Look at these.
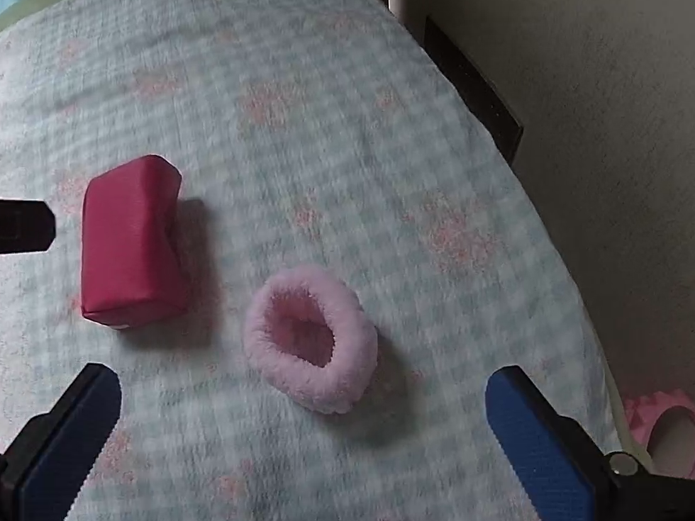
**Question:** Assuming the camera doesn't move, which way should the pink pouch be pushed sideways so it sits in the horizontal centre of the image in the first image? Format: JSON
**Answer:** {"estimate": "right"}

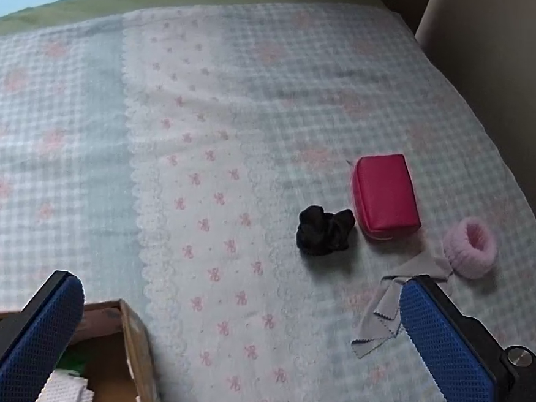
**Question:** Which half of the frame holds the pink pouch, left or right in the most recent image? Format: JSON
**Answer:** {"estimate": "right"}

